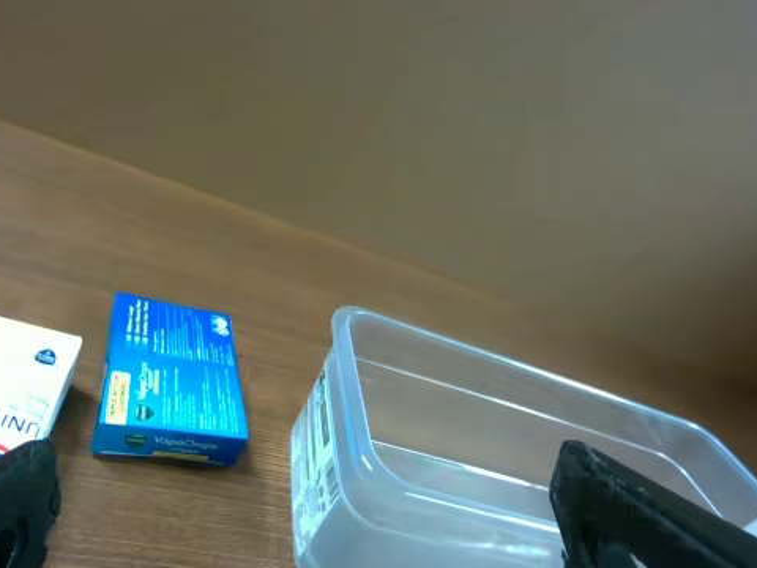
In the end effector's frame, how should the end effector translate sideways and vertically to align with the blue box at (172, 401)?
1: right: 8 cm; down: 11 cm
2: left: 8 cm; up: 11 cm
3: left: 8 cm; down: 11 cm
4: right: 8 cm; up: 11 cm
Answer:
3
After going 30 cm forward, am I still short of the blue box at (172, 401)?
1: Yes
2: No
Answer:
2
